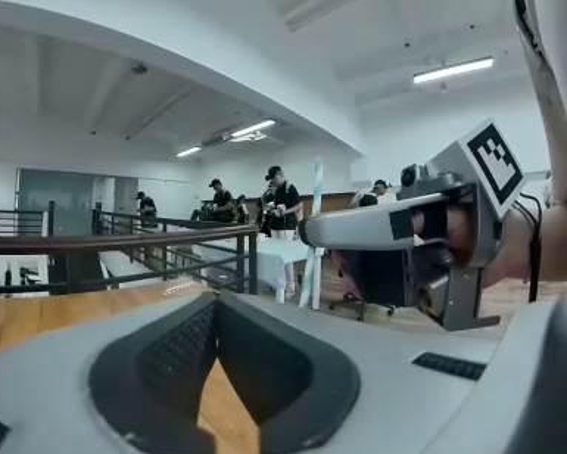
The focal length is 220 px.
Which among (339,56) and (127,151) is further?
(127,151)

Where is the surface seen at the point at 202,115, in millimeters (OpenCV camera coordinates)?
(-1876, -2711, 4701)

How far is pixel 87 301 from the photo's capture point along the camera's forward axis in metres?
0.683

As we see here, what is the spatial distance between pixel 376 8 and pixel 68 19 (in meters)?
3.386

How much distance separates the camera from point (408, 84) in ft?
12.365

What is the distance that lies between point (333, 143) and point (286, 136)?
98.26 inches

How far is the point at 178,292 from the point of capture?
3.167 feet

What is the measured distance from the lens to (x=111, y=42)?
2.468ft

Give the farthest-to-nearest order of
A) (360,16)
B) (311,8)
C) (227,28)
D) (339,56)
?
(339,56), (360,16), (311,8), (227,28)

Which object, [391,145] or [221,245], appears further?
[391,145]

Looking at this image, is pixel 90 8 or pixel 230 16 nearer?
pixel 90 8

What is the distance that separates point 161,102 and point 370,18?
429.8 cm

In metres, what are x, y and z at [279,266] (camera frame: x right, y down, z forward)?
(-0.032, 0.335, 1.960)

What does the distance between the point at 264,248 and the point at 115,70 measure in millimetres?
3884

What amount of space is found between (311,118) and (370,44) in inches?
72.96

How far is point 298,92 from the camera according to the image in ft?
7.708

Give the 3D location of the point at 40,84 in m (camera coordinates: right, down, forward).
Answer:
(-4.582, -2.672, 2.039)

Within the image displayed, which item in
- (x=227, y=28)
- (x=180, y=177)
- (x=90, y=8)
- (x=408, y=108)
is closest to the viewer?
(x=90, y=8)

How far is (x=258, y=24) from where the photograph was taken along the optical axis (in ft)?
5.788

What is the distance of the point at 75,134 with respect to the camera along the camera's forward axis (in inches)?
156.69

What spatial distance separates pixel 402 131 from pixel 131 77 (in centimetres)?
546.4

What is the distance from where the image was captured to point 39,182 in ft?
12.275

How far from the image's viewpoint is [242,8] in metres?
1.558
